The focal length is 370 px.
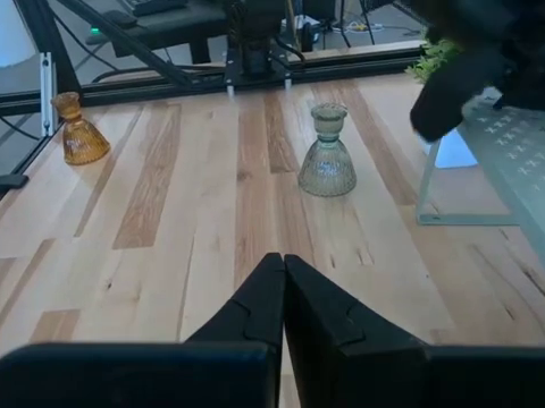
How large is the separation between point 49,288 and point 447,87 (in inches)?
14.69

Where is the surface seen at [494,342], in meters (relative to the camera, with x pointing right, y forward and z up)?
(0.163, 0.281, -0.103)

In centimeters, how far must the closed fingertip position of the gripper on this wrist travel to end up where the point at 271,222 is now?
29.1

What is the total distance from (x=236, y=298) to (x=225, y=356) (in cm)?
4.1

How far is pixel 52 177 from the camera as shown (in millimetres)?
501

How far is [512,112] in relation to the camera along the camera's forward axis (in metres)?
0.258

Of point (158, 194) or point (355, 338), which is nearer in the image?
point (355, 338)

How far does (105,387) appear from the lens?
0.034m

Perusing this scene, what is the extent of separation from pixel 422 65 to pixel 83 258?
0.428m

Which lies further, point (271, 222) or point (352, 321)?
point (271, 222)

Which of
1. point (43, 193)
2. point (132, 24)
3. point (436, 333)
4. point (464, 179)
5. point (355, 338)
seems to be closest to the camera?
point (355, 338)

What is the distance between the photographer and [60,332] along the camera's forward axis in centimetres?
30.5

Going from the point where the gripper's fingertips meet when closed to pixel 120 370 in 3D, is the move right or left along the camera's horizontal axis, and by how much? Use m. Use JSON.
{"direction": "left", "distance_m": 0.017}

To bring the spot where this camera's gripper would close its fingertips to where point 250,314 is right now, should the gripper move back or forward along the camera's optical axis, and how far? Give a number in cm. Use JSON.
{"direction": "back", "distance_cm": 4.2}

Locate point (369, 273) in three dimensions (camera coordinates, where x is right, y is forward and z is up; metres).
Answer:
(0.087, 0.339, -0.063)

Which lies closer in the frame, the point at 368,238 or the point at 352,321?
the point at 352,321

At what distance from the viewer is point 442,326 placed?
293mm

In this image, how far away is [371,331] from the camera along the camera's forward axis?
63 millimetres

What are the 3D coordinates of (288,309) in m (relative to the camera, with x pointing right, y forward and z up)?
(0.004, 0.090, -0.026)

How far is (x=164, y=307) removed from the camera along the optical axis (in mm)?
321

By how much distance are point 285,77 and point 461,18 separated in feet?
1.481

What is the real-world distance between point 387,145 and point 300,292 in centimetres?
45.9

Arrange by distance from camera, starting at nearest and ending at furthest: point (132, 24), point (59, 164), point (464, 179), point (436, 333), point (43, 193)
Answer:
point (436, 333) → point (464, 179) → point (43, 193) → point (59, 164) → point (132, 24)

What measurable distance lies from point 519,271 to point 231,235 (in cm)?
26.4

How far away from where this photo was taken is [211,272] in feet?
1.147

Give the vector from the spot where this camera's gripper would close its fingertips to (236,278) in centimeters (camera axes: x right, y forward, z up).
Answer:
(-3.7, 23.2, -5.0)

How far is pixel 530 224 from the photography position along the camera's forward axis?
192 mm
